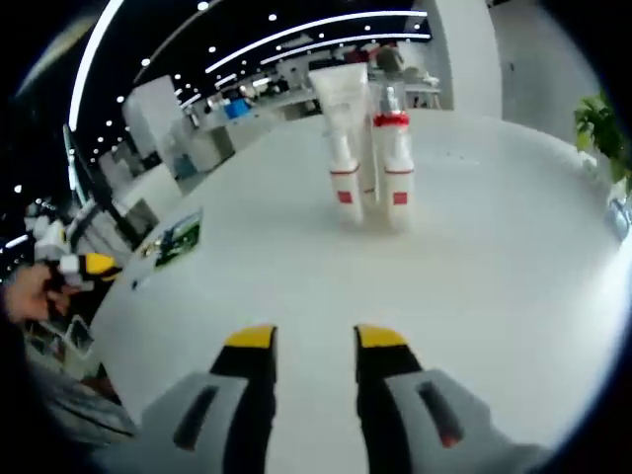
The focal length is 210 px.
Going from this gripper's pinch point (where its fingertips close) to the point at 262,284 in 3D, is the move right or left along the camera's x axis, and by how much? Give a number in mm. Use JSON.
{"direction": "left", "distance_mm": 71}

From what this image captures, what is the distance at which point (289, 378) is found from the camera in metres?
0.139

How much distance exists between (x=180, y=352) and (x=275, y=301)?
0.134m

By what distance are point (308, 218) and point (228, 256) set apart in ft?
0.408

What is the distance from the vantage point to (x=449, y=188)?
26.4 cm

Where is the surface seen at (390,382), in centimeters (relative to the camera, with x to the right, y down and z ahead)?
(2.7, 5.4, 5.8)

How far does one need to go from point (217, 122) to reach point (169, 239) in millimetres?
2991

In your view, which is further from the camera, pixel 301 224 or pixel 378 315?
pixel 301 224

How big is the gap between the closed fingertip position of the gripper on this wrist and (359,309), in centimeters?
5.4

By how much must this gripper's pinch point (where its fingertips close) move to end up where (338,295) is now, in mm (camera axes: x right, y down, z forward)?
(10, 1, 62)

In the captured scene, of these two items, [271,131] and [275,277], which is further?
[271,131]

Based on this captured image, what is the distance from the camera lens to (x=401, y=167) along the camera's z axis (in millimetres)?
170

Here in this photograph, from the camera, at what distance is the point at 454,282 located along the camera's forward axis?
0.163m

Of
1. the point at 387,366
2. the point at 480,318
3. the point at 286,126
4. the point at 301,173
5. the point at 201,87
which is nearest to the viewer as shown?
the point at 387,366

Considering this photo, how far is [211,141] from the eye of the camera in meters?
2.894

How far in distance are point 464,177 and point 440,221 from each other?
0.459 ft

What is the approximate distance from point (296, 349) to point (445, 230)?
8.10 inches

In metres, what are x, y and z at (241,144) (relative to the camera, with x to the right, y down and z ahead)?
(-1.033, -1.261, 2.542)

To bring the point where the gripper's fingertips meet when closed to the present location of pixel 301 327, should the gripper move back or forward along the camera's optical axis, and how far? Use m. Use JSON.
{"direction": "forward", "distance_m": 0.045}

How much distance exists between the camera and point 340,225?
26.1 centimetres

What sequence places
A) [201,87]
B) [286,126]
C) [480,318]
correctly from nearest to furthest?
[480,318]
[286,126]
[201,87]

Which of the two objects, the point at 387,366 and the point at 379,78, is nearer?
the point at 387,366

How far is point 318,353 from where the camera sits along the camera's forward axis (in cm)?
15.2

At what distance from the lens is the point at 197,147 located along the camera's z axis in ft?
9.161

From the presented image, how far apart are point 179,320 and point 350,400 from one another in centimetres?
21.7

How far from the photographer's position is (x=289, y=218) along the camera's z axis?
0.298 m

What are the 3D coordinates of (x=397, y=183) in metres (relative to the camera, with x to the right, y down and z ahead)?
(0.077, -0.050, 0.182)
